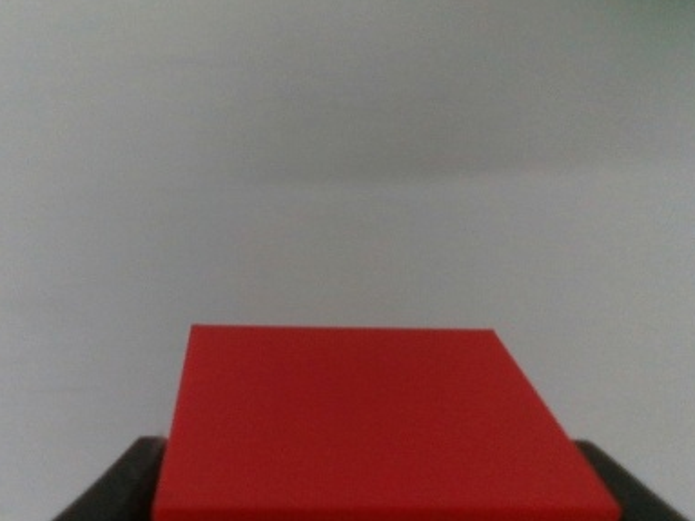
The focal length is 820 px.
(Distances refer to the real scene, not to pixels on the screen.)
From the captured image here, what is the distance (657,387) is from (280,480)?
0.153 meters

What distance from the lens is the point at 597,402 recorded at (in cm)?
21.5

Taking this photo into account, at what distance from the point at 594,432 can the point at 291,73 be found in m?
0.120

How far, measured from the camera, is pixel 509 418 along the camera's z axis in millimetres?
114

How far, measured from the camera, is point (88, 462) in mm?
202

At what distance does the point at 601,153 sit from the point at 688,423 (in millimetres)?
75

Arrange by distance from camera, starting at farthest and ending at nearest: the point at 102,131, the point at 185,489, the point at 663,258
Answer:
the point at 663,258
the point at 102,131
the point at 185,489

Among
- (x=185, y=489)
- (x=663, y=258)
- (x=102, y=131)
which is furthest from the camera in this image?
(x=663, y=258)

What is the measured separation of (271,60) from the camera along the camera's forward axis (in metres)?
0.192

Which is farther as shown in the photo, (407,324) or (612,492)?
(407,324)

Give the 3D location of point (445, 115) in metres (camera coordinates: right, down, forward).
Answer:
(0.023, -0.035, 0.198)

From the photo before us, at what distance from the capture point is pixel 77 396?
0.199 m

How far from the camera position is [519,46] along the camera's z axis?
19.8 cm

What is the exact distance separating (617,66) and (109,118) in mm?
121

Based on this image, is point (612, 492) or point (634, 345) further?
point (634, 345)

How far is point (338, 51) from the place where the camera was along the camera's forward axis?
19.3 cm

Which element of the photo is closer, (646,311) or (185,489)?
(185,489)

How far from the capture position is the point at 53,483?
202 millimetres

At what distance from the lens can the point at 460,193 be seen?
202mm

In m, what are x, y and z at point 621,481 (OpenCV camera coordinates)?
(0.034, 0.027, 0.103)

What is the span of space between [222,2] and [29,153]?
2.22 inches

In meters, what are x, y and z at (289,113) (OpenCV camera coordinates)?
(-0.014, -0.035, 0.194)

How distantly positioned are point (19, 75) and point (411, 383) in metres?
0.122
